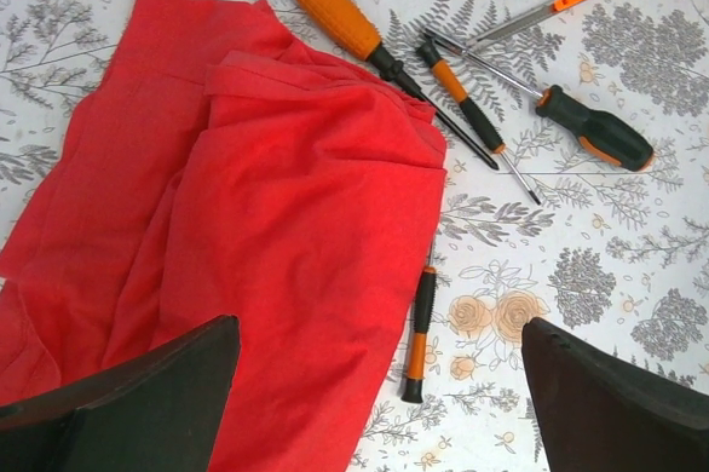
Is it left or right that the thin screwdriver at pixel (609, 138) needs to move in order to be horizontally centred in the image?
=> left
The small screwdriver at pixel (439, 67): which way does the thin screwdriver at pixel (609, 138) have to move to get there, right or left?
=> left
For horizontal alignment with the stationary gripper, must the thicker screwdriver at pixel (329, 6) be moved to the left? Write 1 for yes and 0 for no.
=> 0
